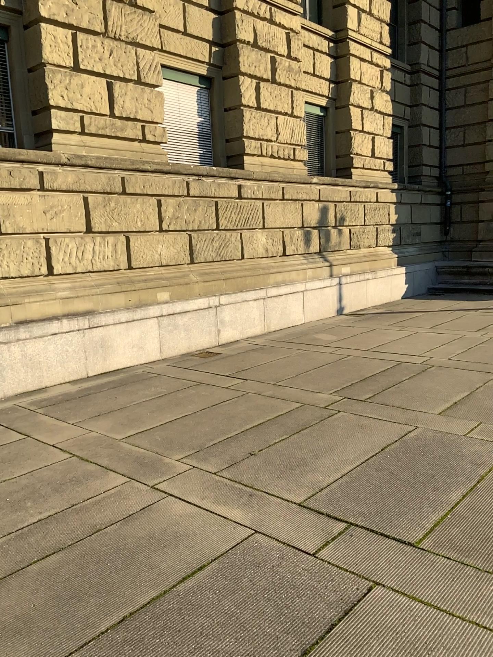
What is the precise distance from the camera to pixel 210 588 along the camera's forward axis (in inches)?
100

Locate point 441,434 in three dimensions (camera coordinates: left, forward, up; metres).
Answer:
(-1.55, 4.31, -0.89)

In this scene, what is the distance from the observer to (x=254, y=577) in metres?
2.61

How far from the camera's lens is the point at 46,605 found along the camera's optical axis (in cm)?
249

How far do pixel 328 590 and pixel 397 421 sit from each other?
240cm

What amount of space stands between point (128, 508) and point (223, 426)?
5.04 feet

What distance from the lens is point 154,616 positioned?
7.81 feet

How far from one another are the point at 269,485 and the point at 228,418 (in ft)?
4.73

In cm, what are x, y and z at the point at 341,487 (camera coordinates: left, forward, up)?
(-62, 351, -107)

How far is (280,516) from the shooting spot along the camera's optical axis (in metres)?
3.19

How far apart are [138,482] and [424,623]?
2.12m

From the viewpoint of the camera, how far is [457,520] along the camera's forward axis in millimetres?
2875

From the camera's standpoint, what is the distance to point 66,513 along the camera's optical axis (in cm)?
334

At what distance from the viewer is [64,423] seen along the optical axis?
4.94 metres

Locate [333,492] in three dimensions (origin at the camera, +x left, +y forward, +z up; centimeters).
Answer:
(-56, 344, -108)

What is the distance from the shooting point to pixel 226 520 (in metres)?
3.16
